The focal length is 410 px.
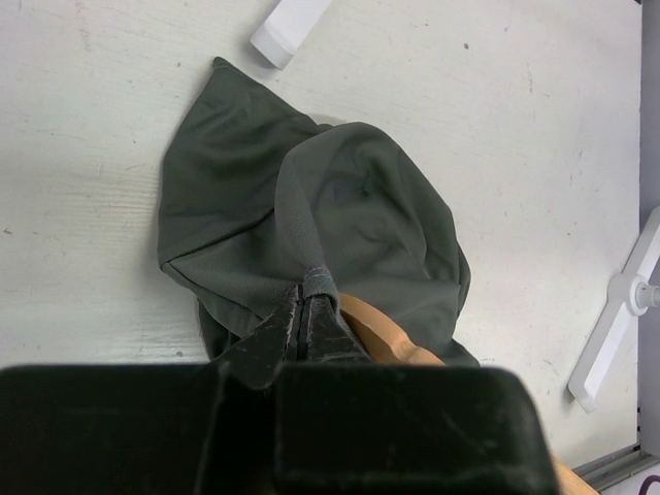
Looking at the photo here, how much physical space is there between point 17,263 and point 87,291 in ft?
0.126

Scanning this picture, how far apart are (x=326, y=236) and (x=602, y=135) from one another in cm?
49.4

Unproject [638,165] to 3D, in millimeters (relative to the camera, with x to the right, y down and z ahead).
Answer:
(481, -130, 607)

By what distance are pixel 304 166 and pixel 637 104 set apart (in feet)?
2.028

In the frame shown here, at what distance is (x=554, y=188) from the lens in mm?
494

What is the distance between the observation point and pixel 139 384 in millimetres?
34

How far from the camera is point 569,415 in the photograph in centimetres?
51.1

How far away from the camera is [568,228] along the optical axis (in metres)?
0.510

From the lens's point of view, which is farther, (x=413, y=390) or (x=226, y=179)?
(x=226, y=179)

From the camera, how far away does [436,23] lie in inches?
15.41

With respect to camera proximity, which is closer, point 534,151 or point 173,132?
point 173,132

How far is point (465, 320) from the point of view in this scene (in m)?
0.413

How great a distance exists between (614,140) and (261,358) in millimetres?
674

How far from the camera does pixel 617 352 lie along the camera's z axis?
0.572 meters

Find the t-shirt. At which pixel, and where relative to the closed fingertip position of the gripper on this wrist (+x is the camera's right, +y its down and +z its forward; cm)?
(340, 206), offset (1.9, -4.9, 14.3)

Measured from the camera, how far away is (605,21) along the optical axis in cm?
55.9

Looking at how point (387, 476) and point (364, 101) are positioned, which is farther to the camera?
point (364, 101)

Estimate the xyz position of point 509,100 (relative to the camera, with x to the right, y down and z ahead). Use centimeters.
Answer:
(21.0, -16.9, 45.0)
